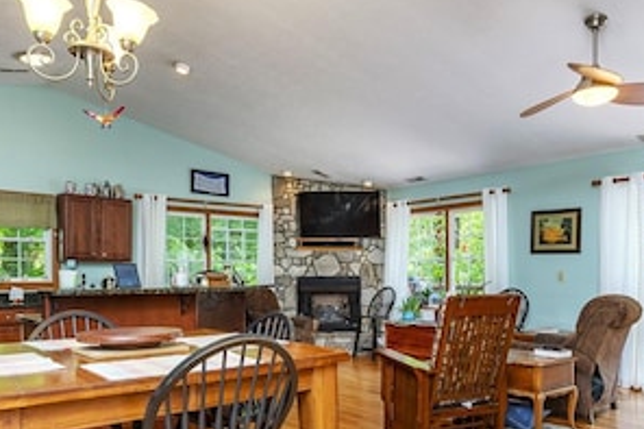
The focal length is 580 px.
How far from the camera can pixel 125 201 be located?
6.59 m

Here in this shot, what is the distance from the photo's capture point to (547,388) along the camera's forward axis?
147 inches

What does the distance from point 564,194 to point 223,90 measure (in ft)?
12.0

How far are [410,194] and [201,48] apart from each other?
3884 millimetres

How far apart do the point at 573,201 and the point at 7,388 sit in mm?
5710

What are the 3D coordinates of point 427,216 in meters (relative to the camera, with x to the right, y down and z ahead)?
(1.44, 0.06, 7.74)

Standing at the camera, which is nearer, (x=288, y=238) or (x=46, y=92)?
(x=46, y=92)

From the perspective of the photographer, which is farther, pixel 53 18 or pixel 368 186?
pixel 368 186

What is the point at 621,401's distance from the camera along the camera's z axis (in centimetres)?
476

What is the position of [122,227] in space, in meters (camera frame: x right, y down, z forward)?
(-2.13, 0.18, 6.53)

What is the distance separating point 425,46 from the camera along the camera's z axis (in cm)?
422

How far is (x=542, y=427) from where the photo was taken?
392 centimetres

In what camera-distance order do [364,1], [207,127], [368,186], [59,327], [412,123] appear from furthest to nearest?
[368,186] → [207,127] → [412,123] → [364,1] → [59,327]

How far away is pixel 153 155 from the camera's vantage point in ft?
23.2

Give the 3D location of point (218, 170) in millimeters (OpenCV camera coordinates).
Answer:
(-1256, -505, 7502)

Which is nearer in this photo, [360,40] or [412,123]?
[360,40]

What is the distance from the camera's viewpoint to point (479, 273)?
7.09 m

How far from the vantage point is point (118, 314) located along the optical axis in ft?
13.2

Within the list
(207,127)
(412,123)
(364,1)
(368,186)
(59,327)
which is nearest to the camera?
(59,327)

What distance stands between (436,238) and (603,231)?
8.16ft

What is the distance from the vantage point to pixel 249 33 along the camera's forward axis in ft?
14.8

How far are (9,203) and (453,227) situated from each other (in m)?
5.01

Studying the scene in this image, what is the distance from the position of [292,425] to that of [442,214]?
13.5 feet
